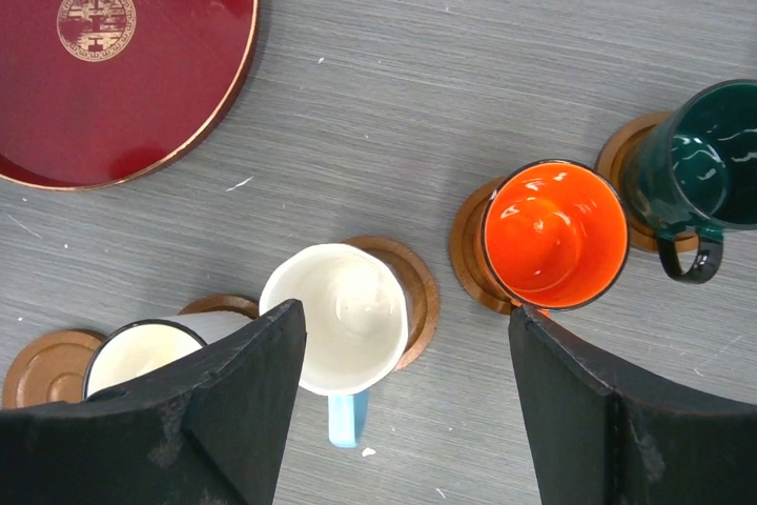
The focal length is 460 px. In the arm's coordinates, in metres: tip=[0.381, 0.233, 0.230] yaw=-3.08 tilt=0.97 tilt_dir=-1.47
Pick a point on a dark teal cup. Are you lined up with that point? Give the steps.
Dark teal cup: pixel (722, 170)
Going straight down, the gripper lands at: (426, 306)
Gap right in the image ~ 0.219 m
Gap up in the image ~ 0.098 m
Image right, in the arm's axes = (cos(yaw), sin(yaw)) = (cos(-3.08), sin(-3.08)) = (-0.998, -0.062)
Image up, in the arm's axes = (-sin(yaw), cos(yaw)) = (0.062, -0.998)
Move = gap right * image right + gap up * image up = 0.219 * (-0.998, -0.062) + 0.098 * (0.062, -0.998) = (-0.212, -0.111) m
Goal = tip + move = (0.381, 0.233) + (-0.212, -0.111) = (0.169, 0.122) m
Distance to move = sqrt((-0.212)**2 + (-0.111)**2) = 0.239 m
Lined up (within 0.02 m)? 0.239 >= 0.02, so no
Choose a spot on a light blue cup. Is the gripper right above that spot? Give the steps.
Light blue cup: pixel (344, 284)
Going straight down, the gripper lands at: (426, 306)
Gap right in the image ~ -0.043 m
Gap up in the image ~ 0.014 m
Image right, in the arm's axes = (cos(yaw), sin(yaw)) = (cos(-3.08), sin(-3.08)) = (-0.998, -0.062)
Image up, in the arm's axes = (-sin(yaw), cos(yaw)) = (0.062, -0.998)
Move = gap right * image right + gap up * image up = -0.043 * (-0.998, -0.062) + 0.014 * (0.062, -0.998) = (0.044, -0.011) m
Goal = tip + move = (0.381, 0.233) + (0.044, -0.011) = (0.425, 0.222) m
Distance to move = sqrt(0.044**2 + (-0.011)**2) = 0.045 m
Lined up (within 0.02 m)? 0.045 >= 0.02, so no
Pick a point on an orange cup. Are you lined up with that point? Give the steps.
Orange cup: pixel (552, 230)
Going straight down, the gripper lands at: (426, 306)
Gap right in the image ~ 0.097 m
Gap up in the image ~ 0.056 m
Image right, in the arm's axes = (cos(yaw), sin(yaw)) = (cos(-3.08), sin(-3.08)) = (-0.998, -0.062)
Image up, in the arm's axes = (-sin(yaw), cos(yaw)) = (0.062, -0.998)
Move = gap right * image right + gap up * image up = 0.097 * (-0.998, -0.062) + 0.056 * (0.062, -0.998) = (-0.093, -0.062) m
Goal = tip + move = (0.381, 0.233) + (-0.093, -0.062) = (0.288, 0.171) m
Distance to move = sqrt((-0.093)**2 + (-0.062)**2) = 0.112 m
Lined up (within 0.02 m)? 0.112 >= 0.02, so no
